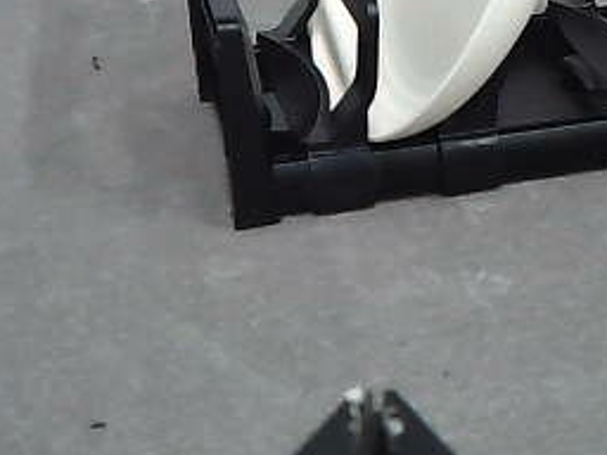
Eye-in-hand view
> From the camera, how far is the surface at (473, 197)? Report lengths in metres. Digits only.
0.399
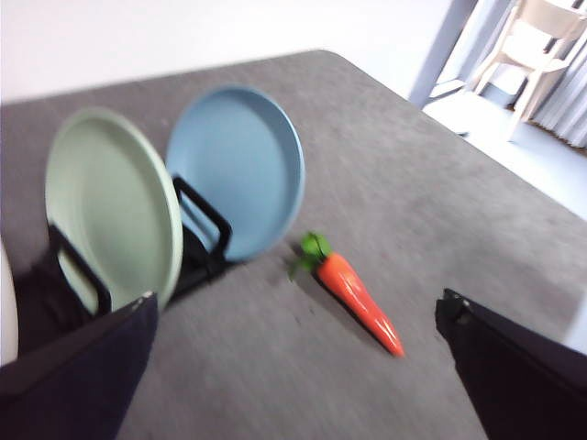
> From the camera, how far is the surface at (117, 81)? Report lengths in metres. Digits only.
0.755
